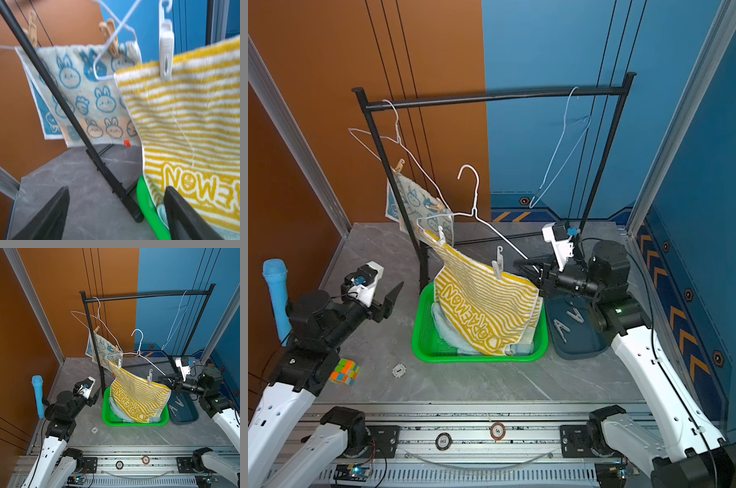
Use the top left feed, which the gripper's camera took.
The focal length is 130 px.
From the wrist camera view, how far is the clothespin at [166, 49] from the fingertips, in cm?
About 13.9 centimetres.

